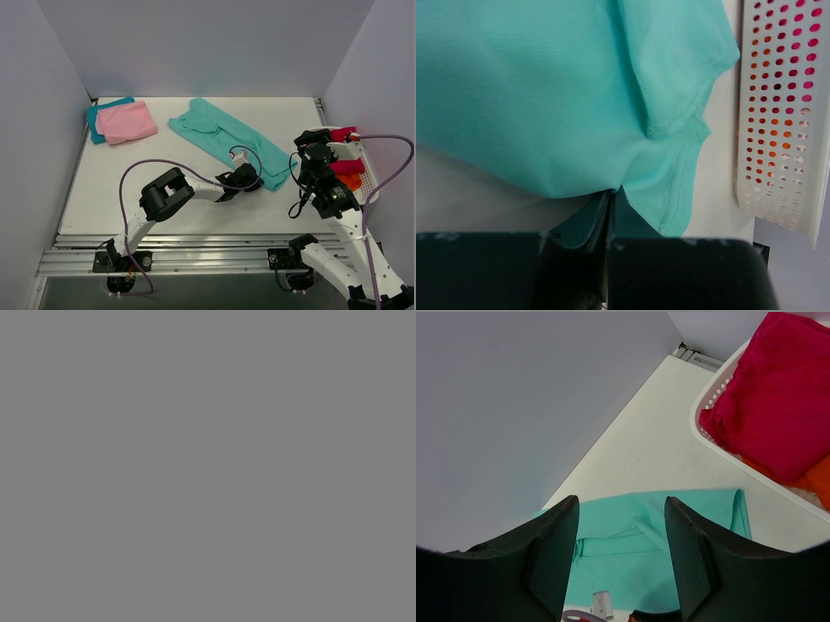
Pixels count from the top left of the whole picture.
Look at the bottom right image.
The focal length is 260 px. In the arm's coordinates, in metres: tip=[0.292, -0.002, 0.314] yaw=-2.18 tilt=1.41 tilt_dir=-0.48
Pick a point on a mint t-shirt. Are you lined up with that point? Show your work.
Mint t-shirt: at (636, 570)
Going straight down, the gripper lands at: (761, 559)
Gap right in the picture ≈ -0.221 m
Gap up in the picture ≈ 0.001 m
Picture right, in the arm's axes = (cos(yaw), sin(yaw)) = (cos(-2.18), sin(-2.18)) = (-0.572, -0.820)
Picture up, in the arm's axes = (-sin(yaw), cos(yaw)) = (0.820, -0.572)
Move = gap right × picture right + gap up × picture up = -0.221 × (-0.572, -0.820) + 0.001 × (0.820, -0.572) = (0.127, 0.181) m
Goal = tip + move = (0.292, -0.002) + (0.127, 0.181) = (0.419, 0.179) m
Distance to move = √(0.127² + 0.181²) = 0.221 m
Lined up (within 0.02 m)? 0.221 ≥ 0.02, so no
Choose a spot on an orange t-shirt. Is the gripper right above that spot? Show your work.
Orange t-shirt: at (820, 476)
Going straight down, the gripper lands at: (761, 559)
Gap right in the picture ≈ 0.101 m
Gap up in the picture ≈ 0.084 m
Picture right, in the arm's axes = (cos(yaw), sin(yaw)) = (cos(-2.18), sin(-2.18)) = (-0.572, -0.820)
Picture up, in the arm's axes = (-sin(yaw), cos(yaw)) = (0.820, -0.572)
Move = gap right × picture right + gap up × picture up = 0.101 × (-0.572, -0.820) + 0.084 × (0.820, -0.572) = (0.011, -0.131) m
Goal = tip + move = (0.292, -0.002) + (0.011, -0.131) = (0.303, -0.133) m
Distance to move = √(0.011² + (-0.131)²) = 0.131 m
Lined up (within 0.02 m)? 0.131 ≥ 0.02, so no
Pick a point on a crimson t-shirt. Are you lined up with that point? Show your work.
Crimson t-shirt: at (778, 396)
Going straight down, the gripper lands at: (761, 559)
Gap right in the picture ≈ 0.091 m
Gap up in the picture ≈ 0.210 m
Picture right, in the arm's axes = (cos(yaw), sin(yaw)) = (cos(-2.18), sin(-2.18)) = (-0.572, -0.820)
Picture up, in the arm's axes = (-sin(yaw), cos(yaw)) = (0.820, -0.572)
Move = gap right × picture right + gap up × picture up = 0.091 × (-0.572, -0.820) + 0.210 × (0.820, -0.572) = (0.120, -0.195) m
Goal = tip + move = (0.292, -0.002) + (0.120, -0.195) = (0.412, -0.197) m
Distance to move = √(0.120² + (-0.195)²) = 0.229 m
Lined up (within 0.02 m)? 0.229 ≥ 0.02, so no
